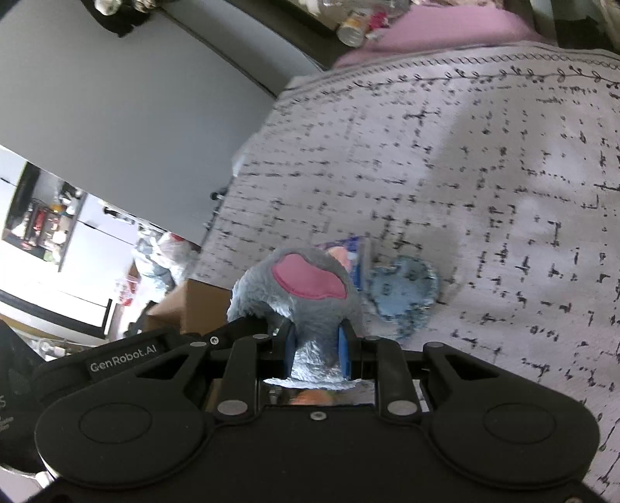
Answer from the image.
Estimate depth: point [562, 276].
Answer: approx. 5.8 inches
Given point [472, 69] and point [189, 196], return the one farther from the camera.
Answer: point [189, 196]
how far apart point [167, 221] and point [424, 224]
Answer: approx. 52.2 inches
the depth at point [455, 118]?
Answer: approx. 10.0 inches
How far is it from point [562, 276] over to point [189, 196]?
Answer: approx. 57.3 inches
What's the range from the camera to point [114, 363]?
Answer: approx. 3.7 inches
